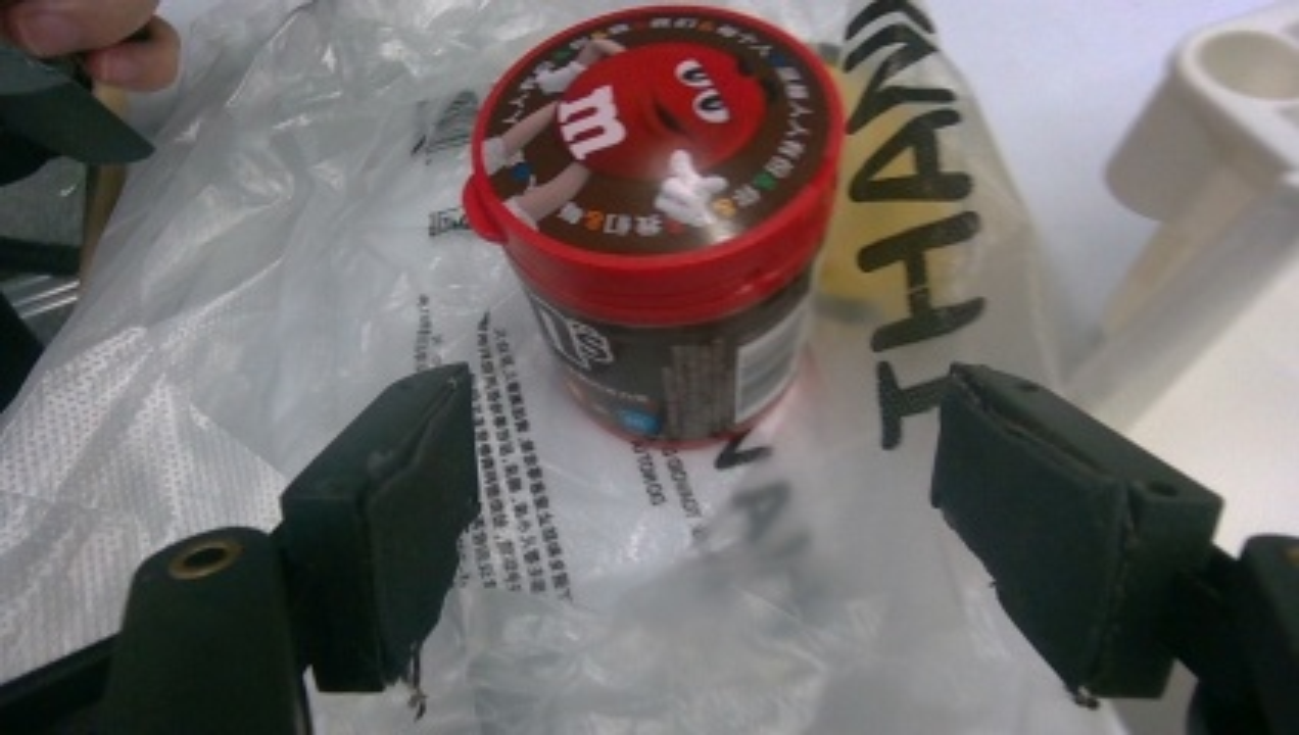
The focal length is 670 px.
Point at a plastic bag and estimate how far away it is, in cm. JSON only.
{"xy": [727, 589], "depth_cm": 13.4}
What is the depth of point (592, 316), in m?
0.113
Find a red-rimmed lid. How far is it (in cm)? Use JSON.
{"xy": [660, 130], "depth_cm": 10.8}
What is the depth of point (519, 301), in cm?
18.4
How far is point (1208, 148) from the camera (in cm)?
9.7
